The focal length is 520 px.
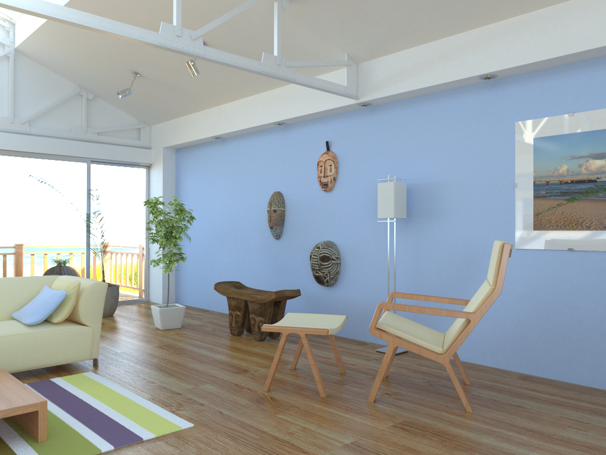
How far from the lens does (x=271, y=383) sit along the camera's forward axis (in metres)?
3.41

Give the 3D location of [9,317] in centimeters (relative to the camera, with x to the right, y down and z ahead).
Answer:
(-230, 70, 412)

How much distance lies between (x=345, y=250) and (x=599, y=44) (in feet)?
8.89

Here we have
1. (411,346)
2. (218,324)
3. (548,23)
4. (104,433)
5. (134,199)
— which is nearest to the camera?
(104,433)

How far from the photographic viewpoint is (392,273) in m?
4.71

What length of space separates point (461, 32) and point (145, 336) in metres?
3.93

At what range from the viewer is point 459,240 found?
4.23 meters

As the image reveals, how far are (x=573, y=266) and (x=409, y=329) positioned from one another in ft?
4.01

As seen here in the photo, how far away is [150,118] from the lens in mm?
7346

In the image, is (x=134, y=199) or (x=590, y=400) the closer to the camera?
(x=590, y=400)

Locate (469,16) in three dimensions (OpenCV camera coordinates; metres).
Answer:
(1.21, -1.53, 3.82)

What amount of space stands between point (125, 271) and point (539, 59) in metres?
5.92

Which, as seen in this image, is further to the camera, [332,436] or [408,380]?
[408,380]

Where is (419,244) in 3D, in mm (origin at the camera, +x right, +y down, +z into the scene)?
(999, 150, 4509)

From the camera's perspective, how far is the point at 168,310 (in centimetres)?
547

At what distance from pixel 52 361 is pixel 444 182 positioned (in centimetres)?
329

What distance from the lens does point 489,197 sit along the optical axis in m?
4.04

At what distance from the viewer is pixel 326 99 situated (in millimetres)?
5047

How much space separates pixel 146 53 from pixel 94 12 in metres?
0.65

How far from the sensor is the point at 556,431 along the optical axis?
2742mm

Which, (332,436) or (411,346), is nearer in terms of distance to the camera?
(332,436)

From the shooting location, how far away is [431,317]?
4412 millimetres

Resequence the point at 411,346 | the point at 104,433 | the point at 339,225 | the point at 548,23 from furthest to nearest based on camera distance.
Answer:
the point at 339,225 > the point at 548,23 > the point at 411,346 > the point at 104,433
